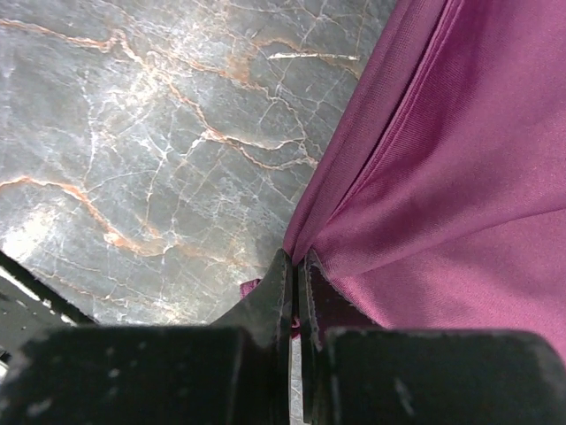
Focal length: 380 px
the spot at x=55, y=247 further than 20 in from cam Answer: no
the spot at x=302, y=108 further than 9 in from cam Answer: no
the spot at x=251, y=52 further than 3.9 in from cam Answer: yes
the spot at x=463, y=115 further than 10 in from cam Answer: no
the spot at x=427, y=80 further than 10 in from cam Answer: no
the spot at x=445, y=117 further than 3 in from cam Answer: yes
